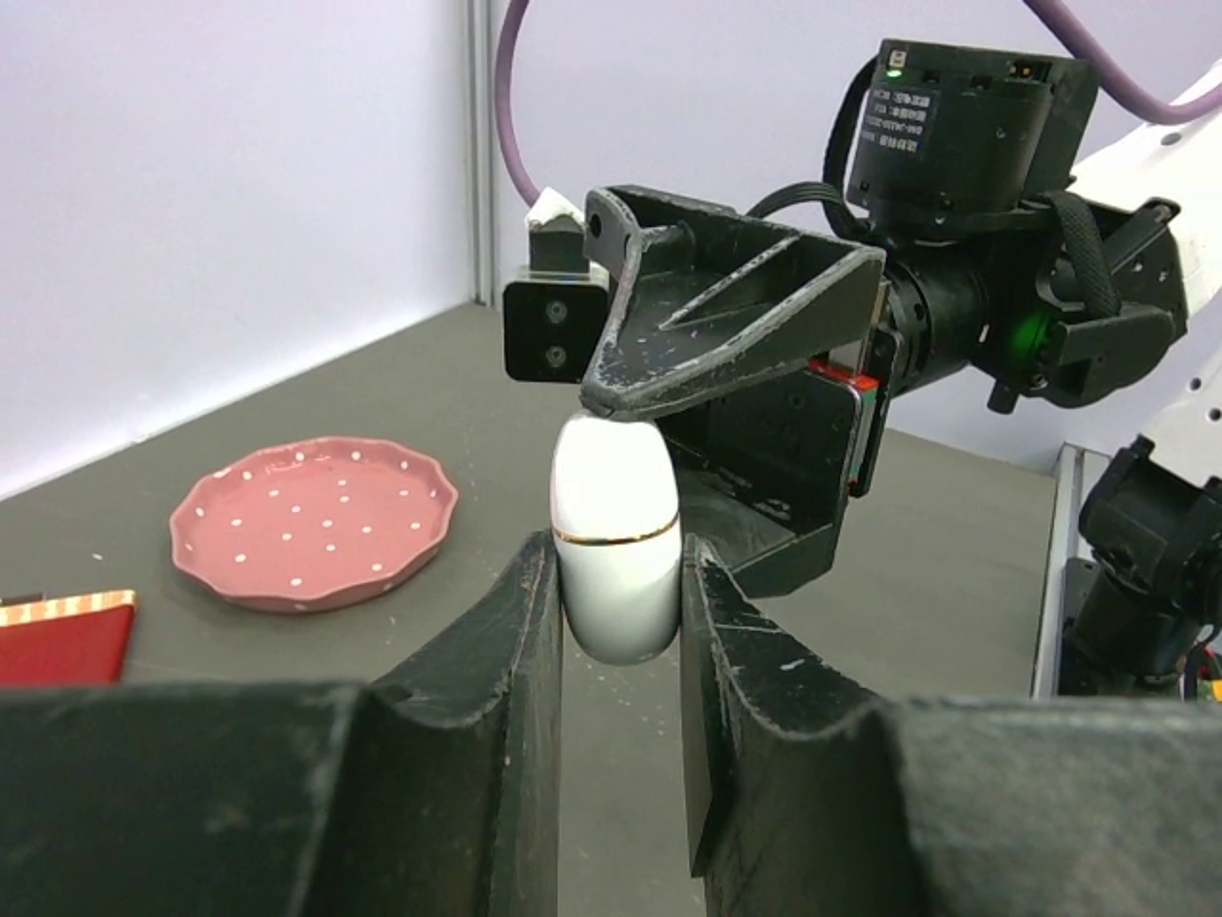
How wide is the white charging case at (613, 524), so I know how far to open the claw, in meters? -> It measures about 0.021 meters.
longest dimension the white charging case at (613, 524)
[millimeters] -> around 43 millimeters
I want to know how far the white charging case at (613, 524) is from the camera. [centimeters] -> That's 12.2 centimeters.
